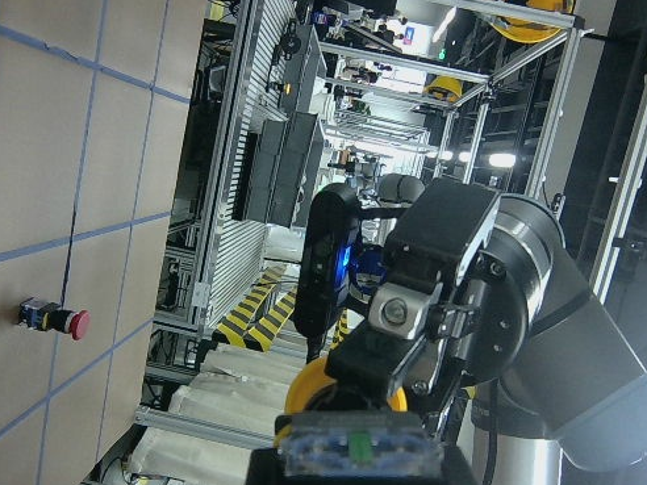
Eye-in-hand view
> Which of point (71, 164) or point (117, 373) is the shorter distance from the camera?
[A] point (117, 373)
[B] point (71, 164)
B
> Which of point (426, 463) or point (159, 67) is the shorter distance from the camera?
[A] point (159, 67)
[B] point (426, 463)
B
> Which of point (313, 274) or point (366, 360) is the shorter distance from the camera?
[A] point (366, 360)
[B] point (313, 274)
A
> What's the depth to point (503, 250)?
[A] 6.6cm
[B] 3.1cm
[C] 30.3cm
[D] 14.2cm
C
